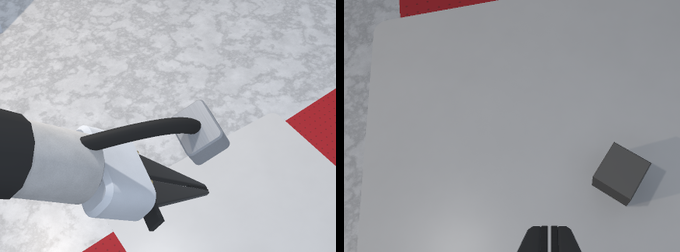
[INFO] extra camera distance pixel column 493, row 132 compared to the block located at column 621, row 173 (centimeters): 6.9
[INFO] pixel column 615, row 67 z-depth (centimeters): 30.7
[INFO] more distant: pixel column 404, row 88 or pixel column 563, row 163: pixel column 404, row 88
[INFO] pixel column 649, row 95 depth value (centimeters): 28.9
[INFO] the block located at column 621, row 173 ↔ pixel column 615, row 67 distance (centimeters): 11.7
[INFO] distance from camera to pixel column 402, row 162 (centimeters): 31.3
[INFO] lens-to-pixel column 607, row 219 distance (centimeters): 25.7
